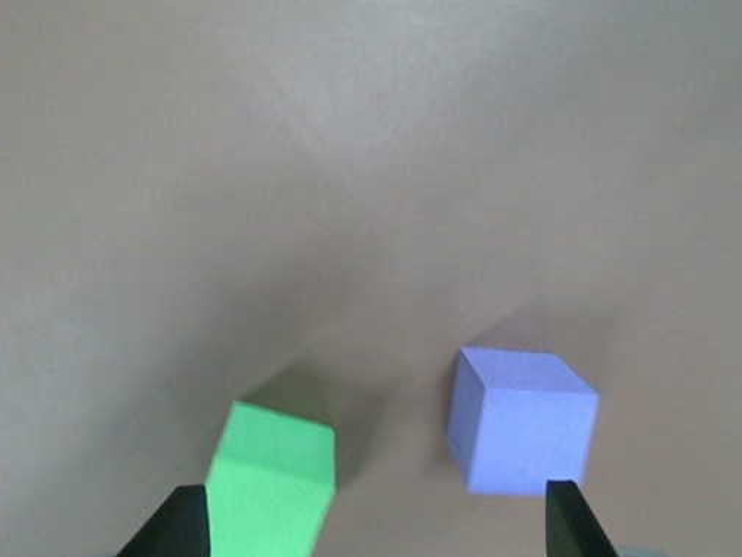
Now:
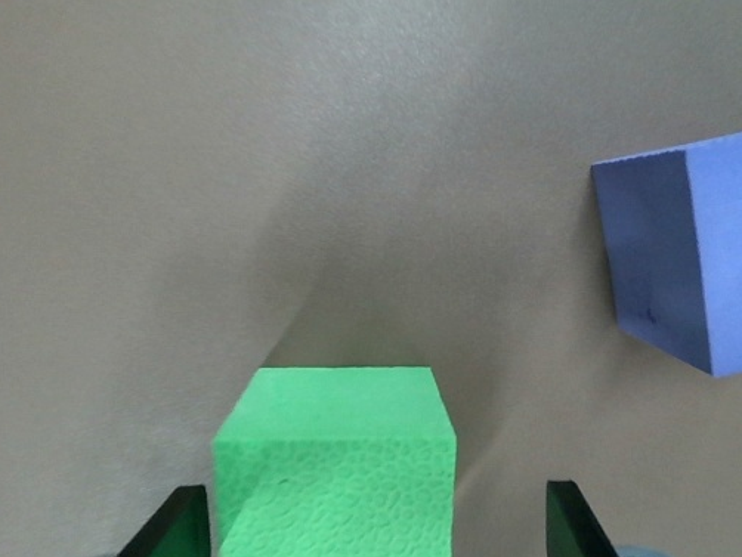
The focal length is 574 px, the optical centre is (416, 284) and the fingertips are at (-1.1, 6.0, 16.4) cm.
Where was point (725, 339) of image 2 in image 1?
[478, 475]
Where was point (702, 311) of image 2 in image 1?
[471, 458]
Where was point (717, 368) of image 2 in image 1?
[471, 488]
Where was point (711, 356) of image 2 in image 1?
[469, 481]
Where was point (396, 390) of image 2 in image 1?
[312, 445]
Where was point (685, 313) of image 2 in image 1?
[466, 454]
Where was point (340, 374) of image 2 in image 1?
[283, 421]
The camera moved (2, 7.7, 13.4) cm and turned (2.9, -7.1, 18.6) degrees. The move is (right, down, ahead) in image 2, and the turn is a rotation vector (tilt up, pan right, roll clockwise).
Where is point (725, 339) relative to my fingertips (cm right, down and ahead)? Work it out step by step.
Match in image 1: (478, 475)
Lens distortion: small
Corrected for the turn = (478, 475) rotated by (-2.9, 7.1, -18.6) degrees = (618, 470)
Shift in y = 470 − 339 = 131 px
Pixels from centre = 470 − 284 = 186 px
Depth = (focal length × move down − pixels from centre × move ahead) / shift = (574 × 7.7 − 186 × 13.4) / 131 = (4419.8 − 2492.4) / 131 = 1927.4 / 131 = 14.7 cm
Right of the camera = (x − centre x) × depth / focal length = (725 − 416) × 14.7 / 574 = 7.9 cm
Down from the camera = (y − centre y) × depth / focal length = (339 − 284) × 14.7 / 574 = 1.4 cm
Offset = (right, down, depth) − fingertips = (7.9, 1.4, 14.7) − (-1.1, 6.0, 16.4) = (9.0, -4.6, -1.7) cm
If I closed now, would that point be between the fingertips? no
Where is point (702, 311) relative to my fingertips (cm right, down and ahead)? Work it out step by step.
Match in image 1: (471, 458)
Lens distortion: small
Corrected for the turn = (471, 458) rotated by (-2.9, 7.1, -18.6) degrees = (605, 455)
Shift in y = 455 − 311 = 144 px
Pixels from centre = 455 − 284 = 171 px
Depth = (focal length × move down − pixels from centre × move ahead) / shift = (574 × 7.7 − 171 × 13.4) / 144 = (4419.8 − 2291.4) / 144 = 2128.4 / 144 = 14.8 cm
Right of the camera = (x − centre x) × depth / focal length = (702 − 416) × 14.8 / 574 = 7.4 cm
Down from the camera = (y − centre y) × depth / focal length = (311 − 284) × 14.8 / 574 = 0.7 cm
Offset = (right, down, depth) − fingertips = (7.4, 0.7, 14.8) − (-1.1, 6.0, 16.4) = (8.5, -5.3, -1.6) cm
If I closed now, would that point be between the fingertips? no
